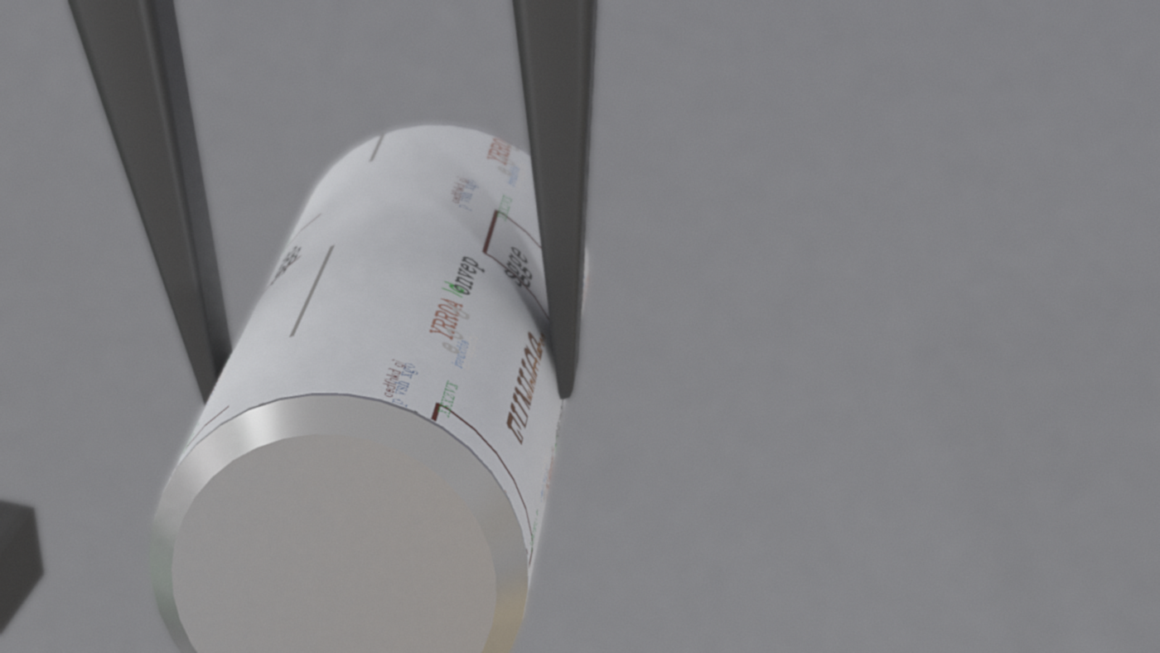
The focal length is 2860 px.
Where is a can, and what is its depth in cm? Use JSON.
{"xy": [377, 420], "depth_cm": 38.6}
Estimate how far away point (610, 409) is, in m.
2.062
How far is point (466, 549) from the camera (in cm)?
39.0
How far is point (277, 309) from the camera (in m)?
0.431
